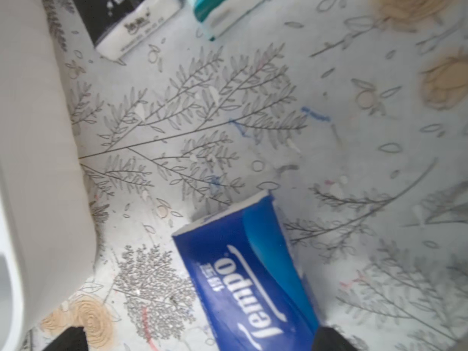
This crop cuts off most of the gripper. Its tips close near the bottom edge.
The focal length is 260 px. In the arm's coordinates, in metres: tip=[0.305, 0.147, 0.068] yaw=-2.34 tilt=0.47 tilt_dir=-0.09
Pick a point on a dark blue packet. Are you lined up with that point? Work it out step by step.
Dark blue packet: at (248, 287)
Going straight down, the gripper lands at: (217, 306)
Offset right in the picture: about 0.014 m
Offset up in the picture: about 0.011 m
Picture right, in the arm's axes = (cos(yaw), sin(yaw)) = (cos(-2.34), sin(-2.34)) = (-0.696, -0.718)
Picture up, in the arm's axes = (-sin(yaw), cos(yaw)) = (0.718, -0.696)
Move = offset right * picture right + offset up * picture up = 0.014 * (-0.696, -0.718) + 0.011 * (0.718, -0.696) = (-0.002, -0.018) m
Target = tip + move = (0.305, 0.147) + (-0.002, -0.018) = (0.303, 0.129) m
Length of the move = sqrt((-0.002)^2 + (-0.018)^2) = 0.018 m
Lined up (within 0.02 m)? 0.018 < 0.02, so yes
